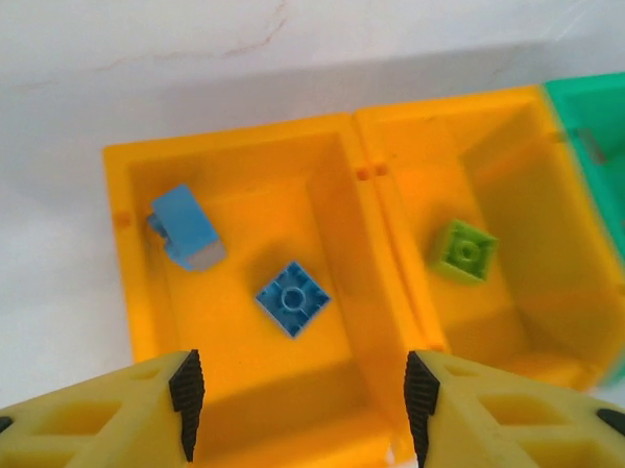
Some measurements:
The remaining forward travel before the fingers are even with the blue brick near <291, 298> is 12.1cm.
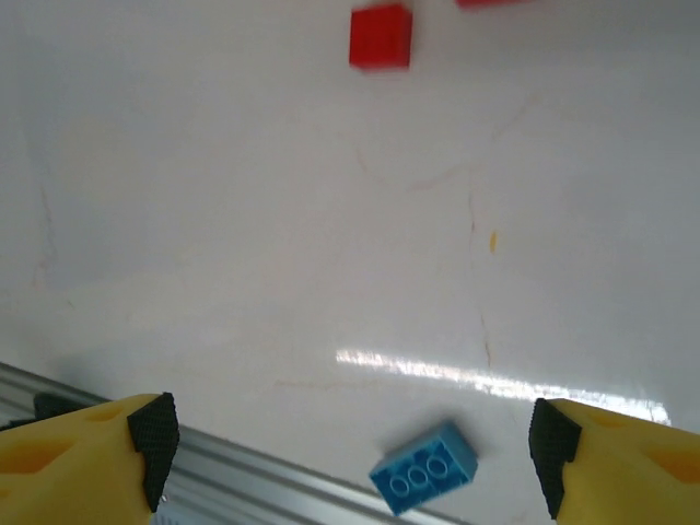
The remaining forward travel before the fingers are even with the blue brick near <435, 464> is 11.3cm.
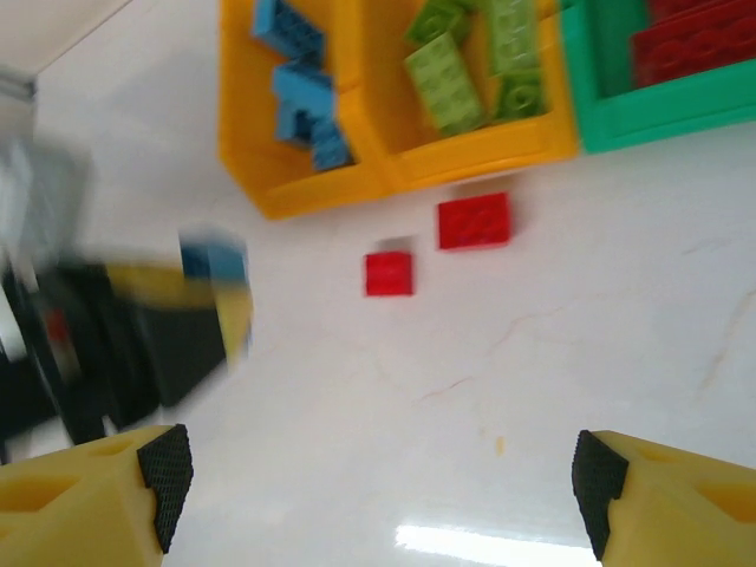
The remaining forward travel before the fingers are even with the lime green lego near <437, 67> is 26.8cm.
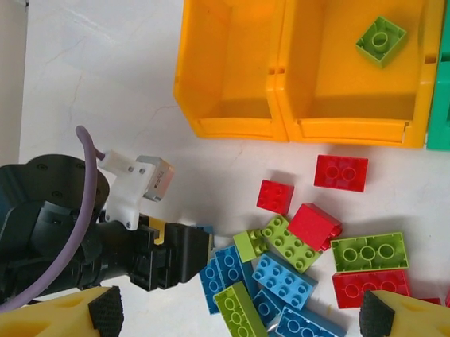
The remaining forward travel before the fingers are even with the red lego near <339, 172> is 20.9cm.
